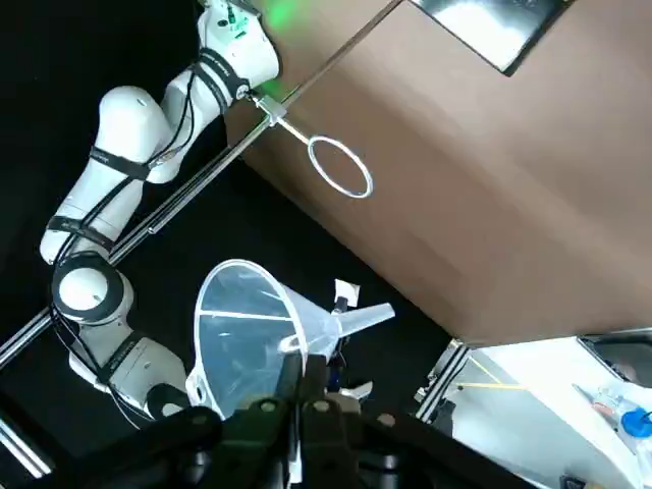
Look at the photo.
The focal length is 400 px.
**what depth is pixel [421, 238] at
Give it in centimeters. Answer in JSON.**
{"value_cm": 107.7}

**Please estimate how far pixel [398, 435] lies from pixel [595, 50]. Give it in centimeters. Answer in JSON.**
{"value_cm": 55.5}

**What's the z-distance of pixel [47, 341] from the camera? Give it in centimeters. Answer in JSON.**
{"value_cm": 113.6}

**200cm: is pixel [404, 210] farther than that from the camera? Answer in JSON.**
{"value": false}

